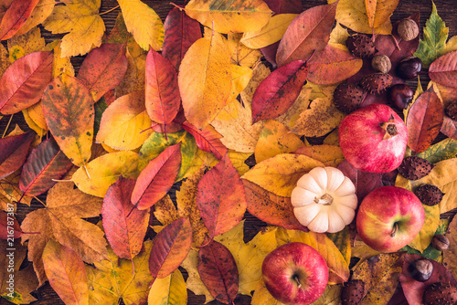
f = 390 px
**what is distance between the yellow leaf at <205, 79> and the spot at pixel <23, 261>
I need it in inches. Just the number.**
12.1

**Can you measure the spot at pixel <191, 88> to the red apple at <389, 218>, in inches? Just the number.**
10.2

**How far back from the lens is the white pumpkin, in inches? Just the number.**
17.2

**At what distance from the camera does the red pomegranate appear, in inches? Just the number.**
16.3

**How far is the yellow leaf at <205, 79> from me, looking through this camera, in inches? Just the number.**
16.9

